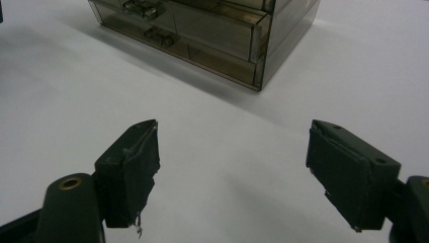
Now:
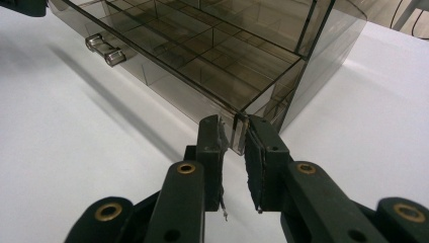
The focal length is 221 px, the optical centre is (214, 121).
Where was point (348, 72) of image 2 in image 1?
[318, 30]
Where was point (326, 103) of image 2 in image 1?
[301, 58]
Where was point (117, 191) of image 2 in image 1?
hidden
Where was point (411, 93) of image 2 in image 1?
[373, 39]
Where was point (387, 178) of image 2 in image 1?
[355, 108]
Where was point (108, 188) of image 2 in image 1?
hidden
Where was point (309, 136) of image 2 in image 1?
[288, 86]
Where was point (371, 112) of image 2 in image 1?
[340, 60]
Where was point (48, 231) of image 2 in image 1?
hidden
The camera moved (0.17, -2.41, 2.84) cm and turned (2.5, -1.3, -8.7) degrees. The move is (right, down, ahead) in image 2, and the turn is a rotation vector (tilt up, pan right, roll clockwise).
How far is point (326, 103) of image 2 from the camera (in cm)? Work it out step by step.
In image 1: (301, 58)
Lens distortion: small
Without the rotation = (301, 58) rotated by (-2.5, 1.3, 8.7) degrees = (314, 82)
Shift in y = 82 − 103 = -21 px
Pixels from centre = 82 − 121 = -39 px
Depth = (focal length × move down − pixels from centre × move ahead) / shift = (221 × (-2.41) − (-39) × 2.84) / (-21) = (-532.61 − (-110.76)) / (-21) = -421.85 / (-21) = 20.1 cm
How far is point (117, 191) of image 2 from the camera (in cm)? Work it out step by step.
In image 1: hidden, so can't triangulate
Depth ≈ 14.3 cm
